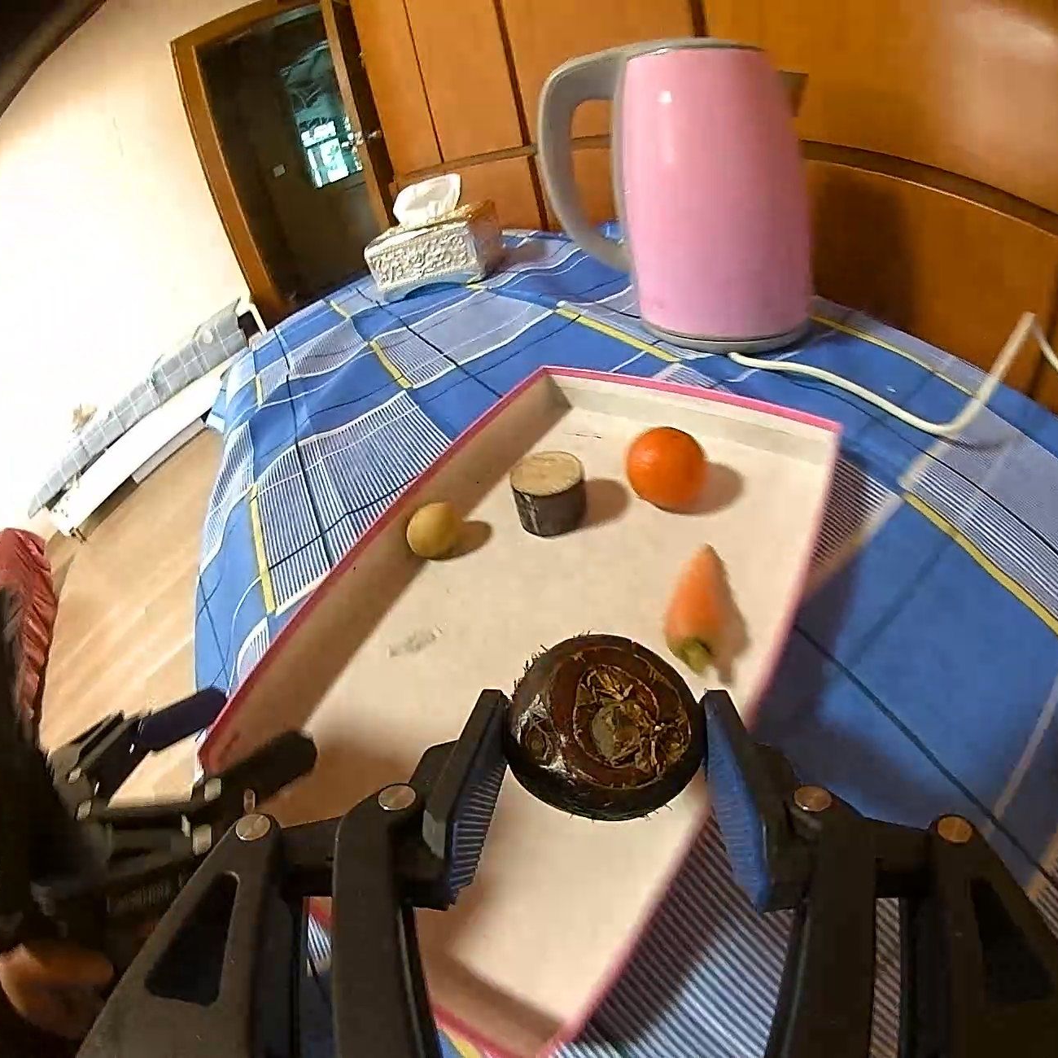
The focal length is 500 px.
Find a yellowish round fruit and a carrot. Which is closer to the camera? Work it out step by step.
Yellowish round fruit: at (431, 530), depth ~ 23.1 cm
Carrot: at (697, 607), depth ~ 18.5 cm
Compare the depths: 18.5 < 23.1
Closer to the camera: carrot
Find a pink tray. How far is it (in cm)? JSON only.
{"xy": [810, 538], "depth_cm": 18.9}
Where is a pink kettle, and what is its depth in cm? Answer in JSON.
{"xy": [712, 188], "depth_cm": 24.8}
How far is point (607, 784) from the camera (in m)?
0.097
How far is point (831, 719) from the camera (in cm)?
17.2
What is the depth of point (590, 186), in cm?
57.6
